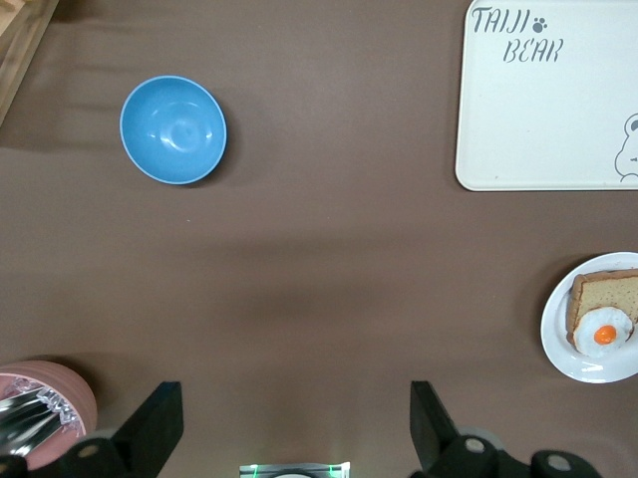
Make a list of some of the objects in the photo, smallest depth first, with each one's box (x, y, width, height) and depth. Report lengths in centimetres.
blue bowl: [120, 76, 106, 108], 52.3 cm
pink cup: [0, 360, 98, 109], 55.4 cm
bread slice: [567, 269, 71, 65], 56.6 cm
silver metal utensil: [0, 412, 62, 44], 57.8 cm
fried egg: [573, 307, 61, 51], 58.9 cm
white plate: [540, 252, 98, 131], 63.4 cm

